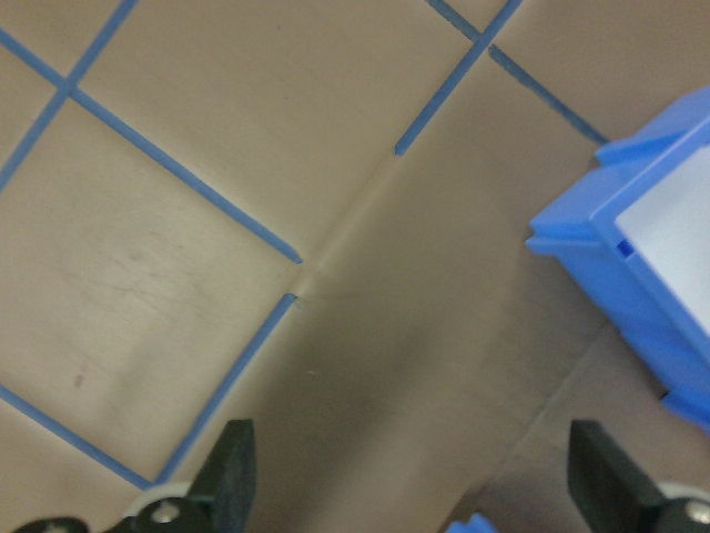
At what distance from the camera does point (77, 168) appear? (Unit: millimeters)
394

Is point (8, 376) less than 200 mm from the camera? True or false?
false

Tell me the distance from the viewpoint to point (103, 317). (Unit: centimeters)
40.3

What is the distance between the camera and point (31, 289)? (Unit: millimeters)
402

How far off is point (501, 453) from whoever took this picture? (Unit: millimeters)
408

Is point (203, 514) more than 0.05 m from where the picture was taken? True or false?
true

